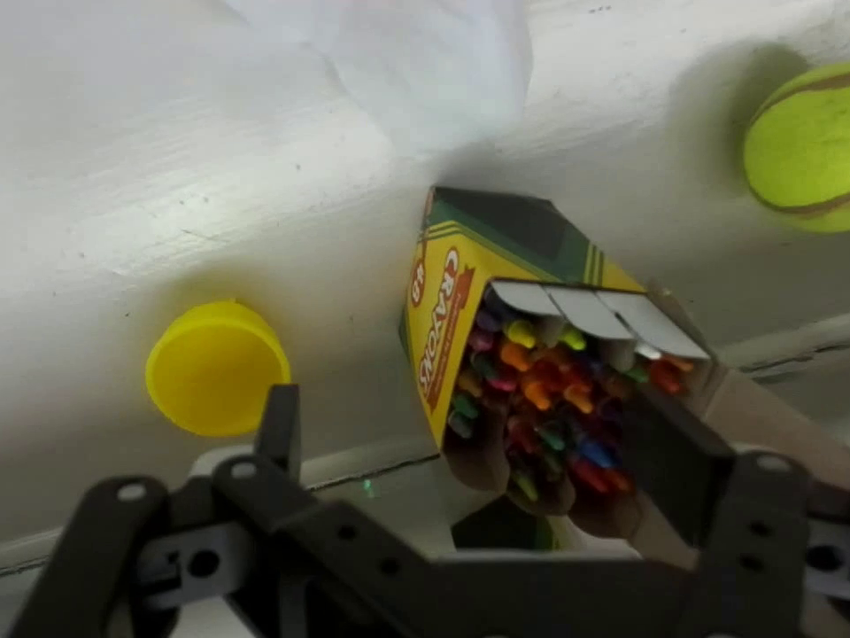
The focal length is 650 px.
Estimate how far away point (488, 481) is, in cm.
23.7
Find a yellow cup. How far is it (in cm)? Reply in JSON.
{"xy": [218, 310], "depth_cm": 27.5}
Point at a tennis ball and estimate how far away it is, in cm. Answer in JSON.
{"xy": [826, 146], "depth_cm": 23.1}
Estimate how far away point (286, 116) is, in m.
0.257
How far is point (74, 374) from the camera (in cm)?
30.7
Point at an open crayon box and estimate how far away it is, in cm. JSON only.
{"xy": [450, 319], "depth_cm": 23.4}
